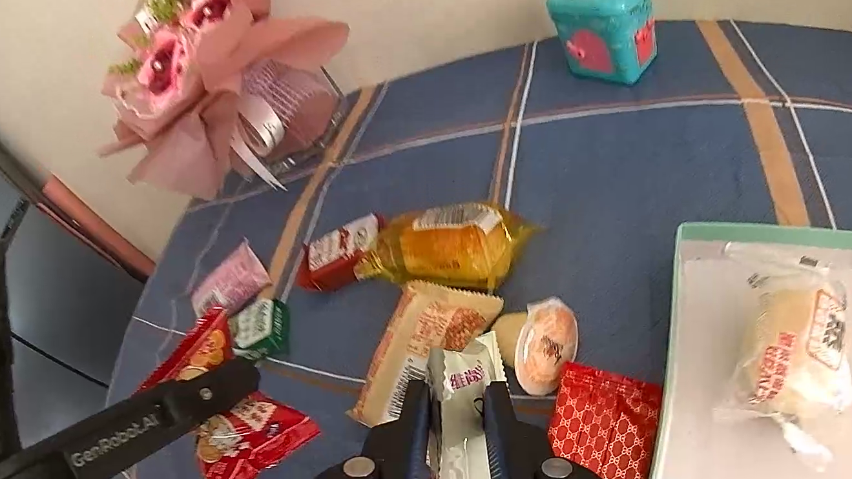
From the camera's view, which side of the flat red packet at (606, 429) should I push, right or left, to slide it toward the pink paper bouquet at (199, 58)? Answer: right
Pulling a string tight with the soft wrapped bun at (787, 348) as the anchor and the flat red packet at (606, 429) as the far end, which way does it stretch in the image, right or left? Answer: left
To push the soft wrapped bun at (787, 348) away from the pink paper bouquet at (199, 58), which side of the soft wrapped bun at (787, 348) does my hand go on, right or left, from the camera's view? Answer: left
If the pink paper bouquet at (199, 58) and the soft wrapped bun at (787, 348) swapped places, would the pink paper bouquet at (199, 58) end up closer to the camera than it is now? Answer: yes
